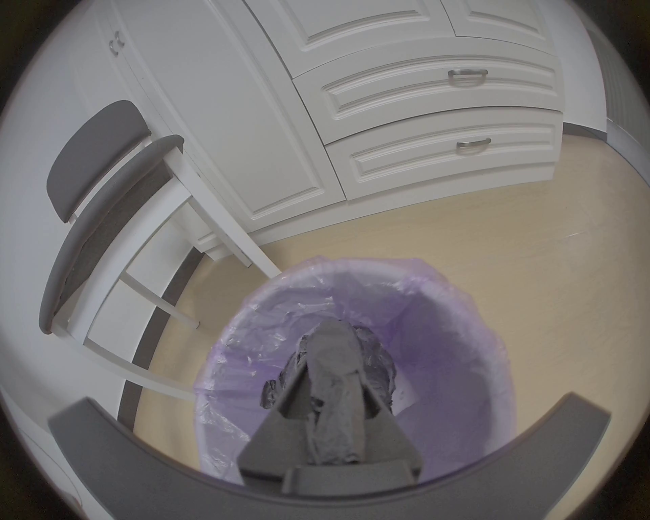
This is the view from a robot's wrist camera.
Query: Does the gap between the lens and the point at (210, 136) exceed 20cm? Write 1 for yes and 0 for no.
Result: 1
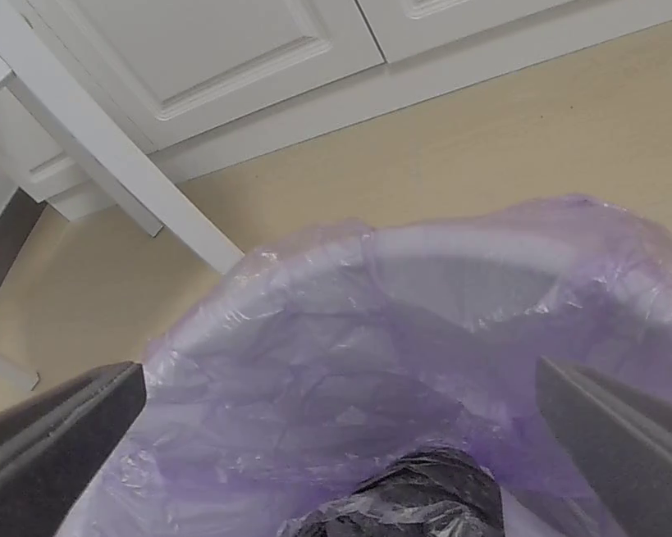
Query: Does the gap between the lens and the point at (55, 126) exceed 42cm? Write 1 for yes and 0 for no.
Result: 0
